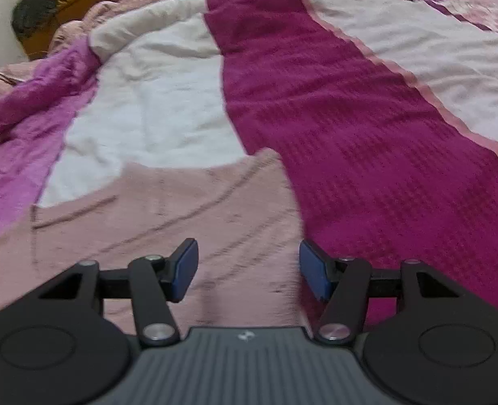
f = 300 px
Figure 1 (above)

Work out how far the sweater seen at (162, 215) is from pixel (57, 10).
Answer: I'd say 2452 mm.
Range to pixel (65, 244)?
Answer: It's roughly 256 mm from the lens.
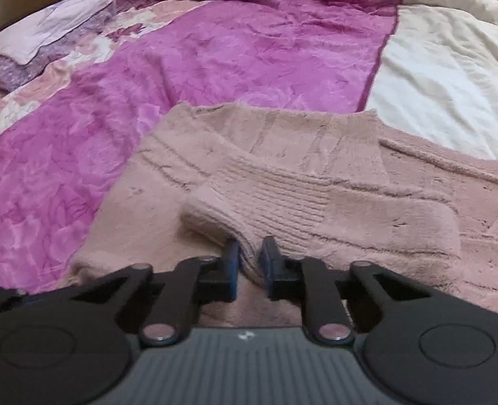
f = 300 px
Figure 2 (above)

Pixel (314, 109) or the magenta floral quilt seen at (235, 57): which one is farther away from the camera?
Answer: Probably the magenta floral quilt seen at (235, 57).
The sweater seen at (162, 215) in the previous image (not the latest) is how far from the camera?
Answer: The depth is 240 mm.
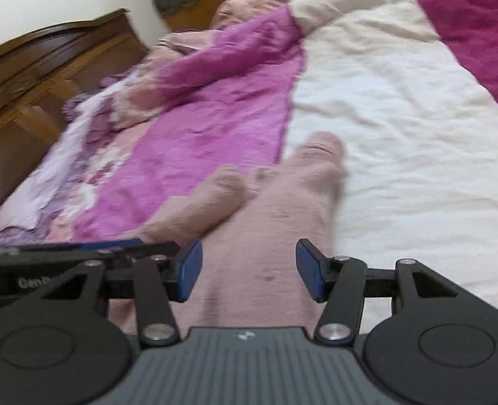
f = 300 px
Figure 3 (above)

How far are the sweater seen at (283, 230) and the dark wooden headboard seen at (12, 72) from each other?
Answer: Close to 1533 mm.
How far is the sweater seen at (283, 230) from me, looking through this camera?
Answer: Approximately 202 mm.
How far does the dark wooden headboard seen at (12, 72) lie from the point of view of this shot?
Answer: About 1006 mm from the camera.
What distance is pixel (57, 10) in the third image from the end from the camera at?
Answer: The depth is 1616 mm.
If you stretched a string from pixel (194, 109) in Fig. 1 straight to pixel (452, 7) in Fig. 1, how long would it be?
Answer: About 467 mm apart.
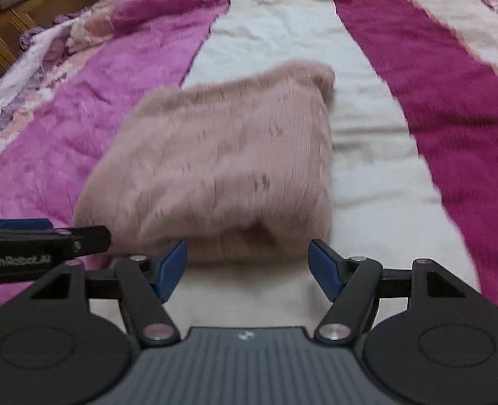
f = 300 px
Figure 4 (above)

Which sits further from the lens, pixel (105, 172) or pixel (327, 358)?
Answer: Pixel (105, 172) lies farther out.
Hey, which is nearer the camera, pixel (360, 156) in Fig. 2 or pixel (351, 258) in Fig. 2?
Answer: Pixel (351, 258) in Fig. 2 is nearer.
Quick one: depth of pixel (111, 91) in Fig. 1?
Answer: That's 493 mm.
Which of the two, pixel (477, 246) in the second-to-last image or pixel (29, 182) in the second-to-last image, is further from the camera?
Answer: Pixel (29, 182) in the second-to-last image lies farther out.
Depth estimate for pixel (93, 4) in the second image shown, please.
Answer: Estimated at 536 mm.
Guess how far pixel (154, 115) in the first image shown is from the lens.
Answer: Roughly 360 mm.
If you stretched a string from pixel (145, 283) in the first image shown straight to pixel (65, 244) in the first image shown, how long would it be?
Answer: That's roughly 233 mm.
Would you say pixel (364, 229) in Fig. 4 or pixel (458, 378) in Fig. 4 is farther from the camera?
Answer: That's pixel (364, 229) in Fig. 4.
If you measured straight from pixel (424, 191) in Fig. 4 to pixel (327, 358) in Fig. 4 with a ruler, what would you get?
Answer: I get 189 mm.
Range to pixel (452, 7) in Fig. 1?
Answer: About 344 mm from the camera.
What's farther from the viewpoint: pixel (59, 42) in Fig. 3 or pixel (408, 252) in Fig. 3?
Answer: Pixel (59, 42) in Fig. 3, by depth.
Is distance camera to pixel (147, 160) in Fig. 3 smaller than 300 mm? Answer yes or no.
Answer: no
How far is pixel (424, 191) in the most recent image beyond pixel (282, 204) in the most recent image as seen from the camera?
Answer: The gap is 36 mm.
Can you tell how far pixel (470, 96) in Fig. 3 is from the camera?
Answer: About 268 mm from the camera.
